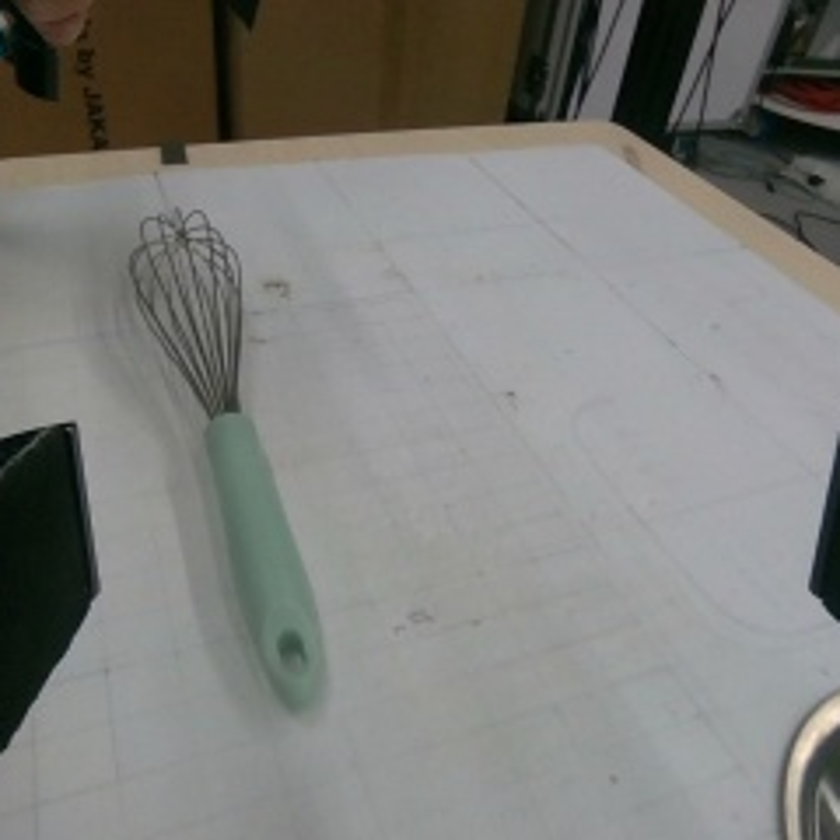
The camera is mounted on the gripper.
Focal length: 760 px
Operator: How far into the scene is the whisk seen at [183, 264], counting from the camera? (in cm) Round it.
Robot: 47 centimetres.
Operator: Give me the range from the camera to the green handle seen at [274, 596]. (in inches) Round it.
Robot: 10 inches.
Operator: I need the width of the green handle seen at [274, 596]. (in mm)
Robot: 24 millimetres.
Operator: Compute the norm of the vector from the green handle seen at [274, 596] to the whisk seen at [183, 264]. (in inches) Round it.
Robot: 11 inches.
